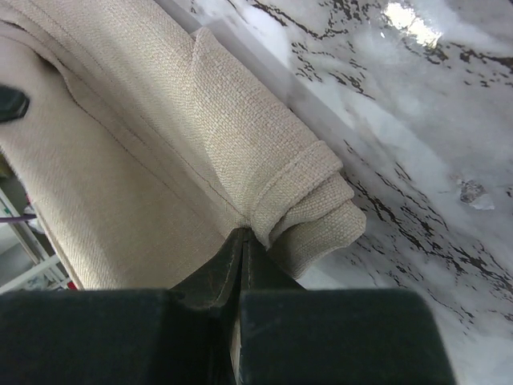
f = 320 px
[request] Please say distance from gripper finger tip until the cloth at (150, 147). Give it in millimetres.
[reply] 59 mm in a straight line.
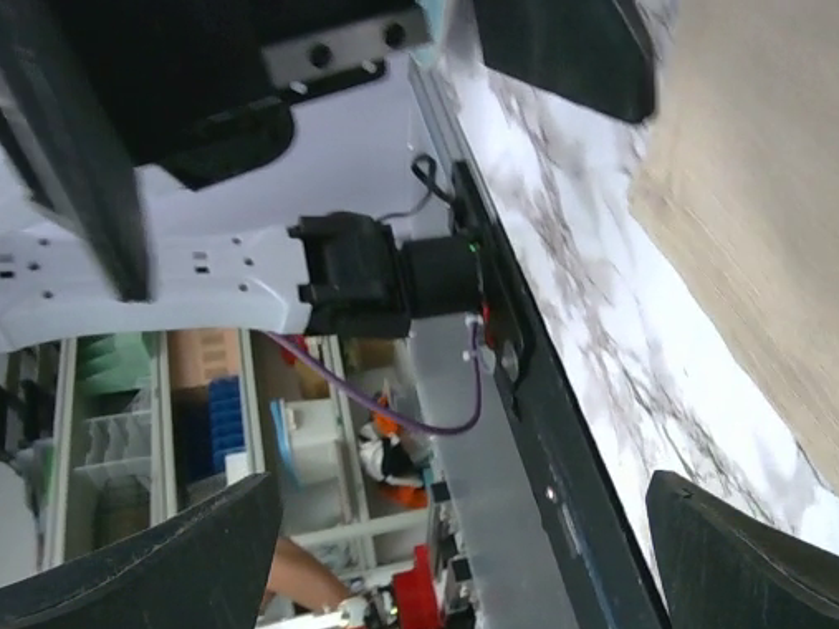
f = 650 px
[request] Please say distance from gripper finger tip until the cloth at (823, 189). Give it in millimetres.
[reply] 126 mm in a straight line.
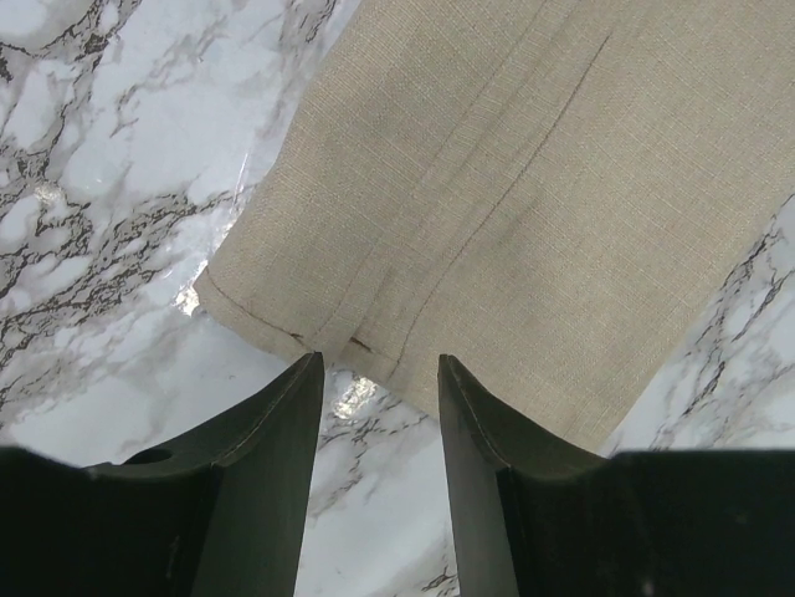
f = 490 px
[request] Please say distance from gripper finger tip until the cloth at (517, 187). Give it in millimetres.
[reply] 86 mm in a straight line.
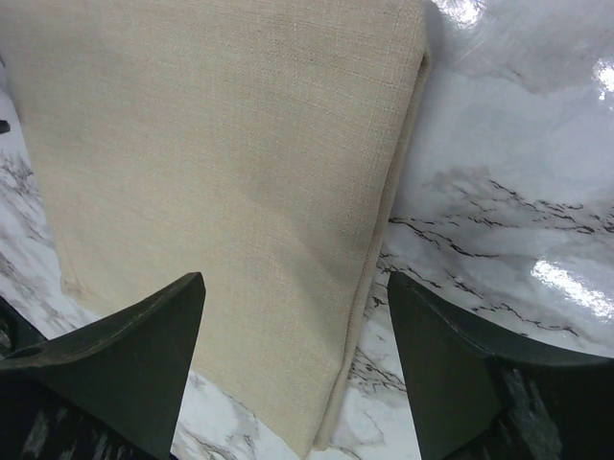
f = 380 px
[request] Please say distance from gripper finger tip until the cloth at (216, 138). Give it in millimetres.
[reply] 82 mm in a straight line.
